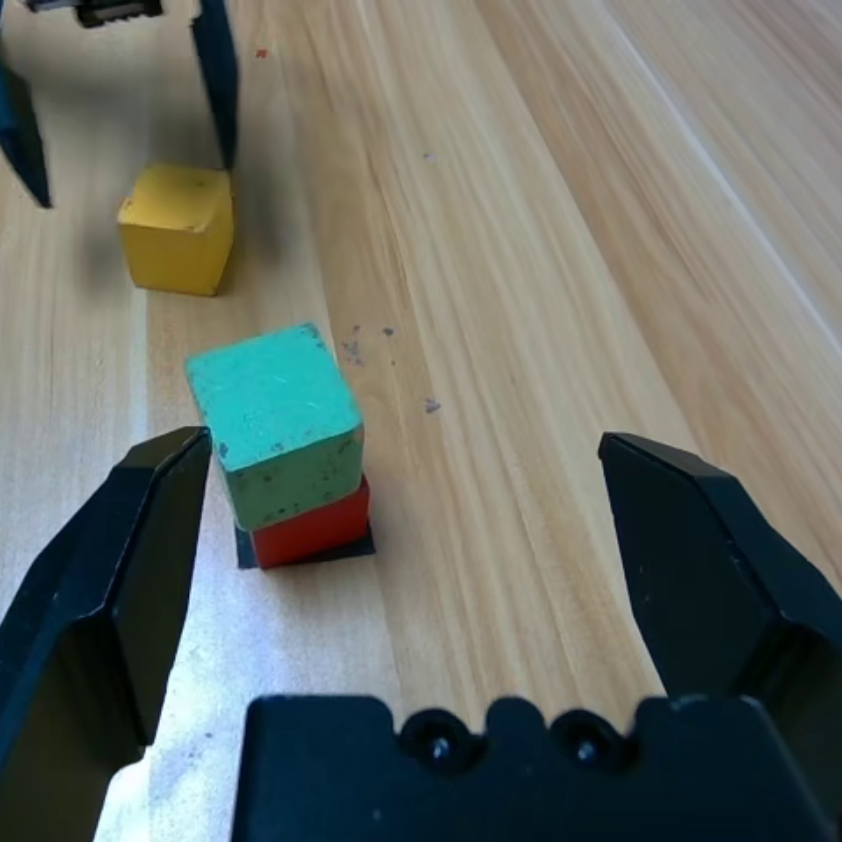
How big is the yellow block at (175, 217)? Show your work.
Physical size ≈ 5.5 cm
Edges: (168, 291), (181, 167)
Size in the image = √((181 − 168)² + (291 − 167)²) = 125 px
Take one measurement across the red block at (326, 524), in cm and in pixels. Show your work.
Physical size ≈ 4.4 cm
Edges: (256, 561), (369, 503)
Size in the image = √((369 − 256)² + (561 − 503)²) = 127 px
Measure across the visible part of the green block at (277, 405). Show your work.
Physical size ≈ 5.4 cm
Edges: (254, 339), (313, 508)
Size in the image = √((313 − 254)² + (508 − 339)²) = 179 px
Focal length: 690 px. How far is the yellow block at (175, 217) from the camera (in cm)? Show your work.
Depth = focal length × physical size / size in the image = 690 × 5.5 / 125 = 30.4 cm
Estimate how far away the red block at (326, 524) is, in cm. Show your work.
Depth = focal length × physical size / size in the image = 690 × 4.4 / 127 = 23.9 cm
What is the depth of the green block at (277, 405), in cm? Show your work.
Depth = focal length × physical size / size in the image = 690 × 5.4 / 179 = 20.8 cm
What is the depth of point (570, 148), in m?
0.385
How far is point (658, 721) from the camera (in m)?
0.061
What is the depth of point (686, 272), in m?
0.331
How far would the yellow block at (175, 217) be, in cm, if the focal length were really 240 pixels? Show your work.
Depth = focal length × physical size / size in the image = 240 × 5.5 / 125 = 10.6 cm
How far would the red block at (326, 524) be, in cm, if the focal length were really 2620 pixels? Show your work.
Depth = focal length × physical size / size in the image = 2620 × 4.4 / 127 = 90.8 cm
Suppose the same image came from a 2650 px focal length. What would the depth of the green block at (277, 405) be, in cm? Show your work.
Depth = focal length × physical size / size in the image = 2650 × 5.4 / 179 = 79.9 cm
